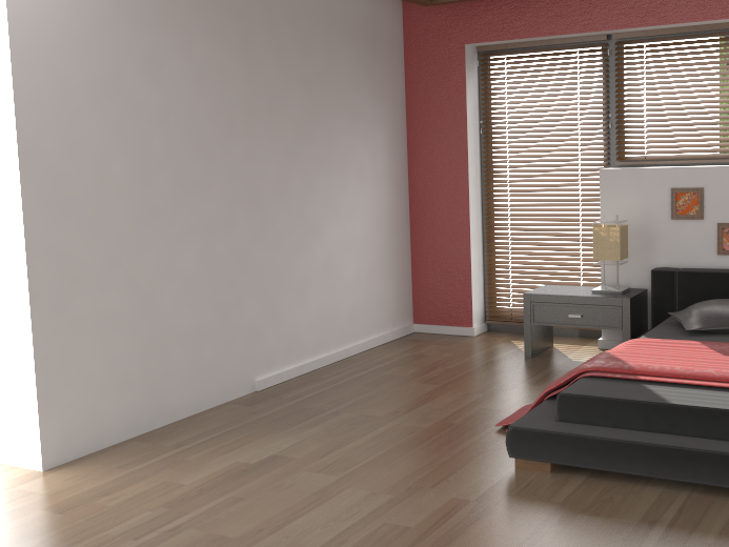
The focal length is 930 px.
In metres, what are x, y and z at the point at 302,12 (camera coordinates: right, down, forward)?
(-0.38, -1.61, 5.75)

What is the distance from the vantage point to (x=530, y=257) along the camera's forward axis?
6.70m

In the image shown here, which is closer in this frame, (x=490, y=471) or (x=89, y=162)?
(x=490, y=471)

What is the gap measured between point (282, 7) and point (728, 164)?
2995 mm

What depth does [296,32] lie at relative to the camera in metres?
5.69

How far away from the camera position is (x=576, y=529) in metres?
3.30

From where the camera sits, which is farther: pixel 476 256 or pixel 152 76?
pixel 476 256

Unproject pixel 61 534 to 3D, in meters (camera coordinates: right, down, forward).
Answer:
(-1.11, 0.96, 3.50)

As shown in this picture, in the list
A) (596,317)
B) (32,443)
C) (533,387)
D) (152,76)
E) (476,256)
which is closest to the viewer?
(32,443)

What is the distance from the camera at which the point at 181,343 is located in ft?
16.2

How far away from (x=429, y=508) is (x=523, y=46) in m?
3.94

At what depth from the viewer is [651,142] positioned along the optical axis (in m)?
6.12

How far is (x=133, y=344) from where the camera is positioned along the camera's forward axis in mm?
4660

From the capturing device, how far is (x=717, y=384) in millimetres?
3888

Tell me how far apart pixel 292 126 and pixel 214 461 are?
7.47ft

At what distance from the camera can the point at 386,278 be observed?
672cm

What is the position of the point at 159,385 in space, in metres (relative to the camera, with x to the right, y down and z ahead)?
(-1.04, 0.57, 4.82)

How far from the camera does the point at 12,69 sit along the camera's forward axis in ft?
13.2

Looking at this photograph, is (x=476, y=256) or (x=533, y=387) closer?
(x=533, y=387)

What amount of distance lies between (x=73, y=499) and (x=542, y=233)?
3.89 m

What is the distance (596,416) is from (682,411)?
0.35 m

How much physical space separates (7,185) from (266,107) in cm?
178

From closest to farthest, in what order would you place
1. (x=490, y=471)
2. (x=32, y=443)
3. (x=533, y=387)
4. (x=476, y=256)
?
(x=490, y=471), (x=32, y=443), (x=533, y=387), (x=476, y=256)
